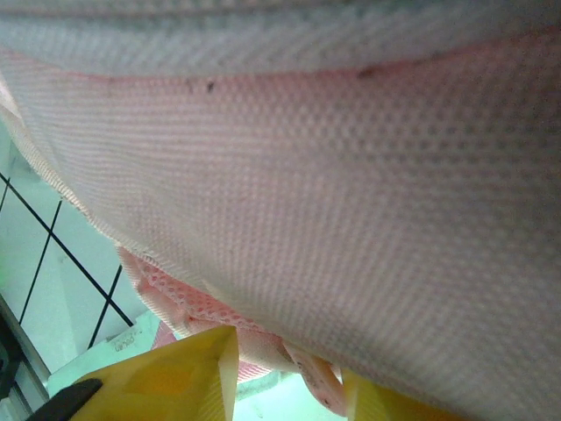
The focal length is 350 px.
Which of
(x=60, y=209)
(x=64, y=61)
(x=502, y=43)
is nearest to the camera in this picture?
(x=502, y=43)

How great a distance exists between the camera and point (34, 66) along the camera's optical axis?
7.4cm

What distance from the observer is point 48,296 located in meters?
0.297

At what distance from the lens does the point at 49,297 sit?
0.296 m

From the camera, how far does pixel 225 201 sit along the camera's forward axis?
0.064 metres

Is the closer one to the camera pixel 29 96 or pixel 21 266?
pixel 29 96

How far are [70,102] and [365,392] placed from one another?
8.5 centimetres

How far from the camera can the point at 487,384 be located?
5.3 cm

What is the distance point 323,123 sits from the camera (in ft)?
0.169

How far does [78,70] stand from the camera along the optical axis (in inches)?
2.67

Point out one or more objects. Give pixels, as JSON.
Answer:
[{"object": "pink strap", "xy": [311, 372]}]

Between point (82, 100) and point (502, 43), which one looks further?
point (82, 100)

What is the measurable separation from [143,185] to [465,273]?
6.4 cm

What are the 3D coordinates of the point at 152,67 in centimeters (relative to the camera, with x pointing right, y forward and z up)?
(-2.2, 5.9, 2.5)

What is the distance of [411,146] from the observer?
0.159ft

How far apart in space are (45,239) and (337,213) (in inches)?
13.05

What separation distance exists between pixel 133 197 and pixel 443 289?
0.066 metres

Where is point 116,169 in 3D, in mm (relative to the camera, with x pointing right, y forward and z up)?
(-36, 77, 10)
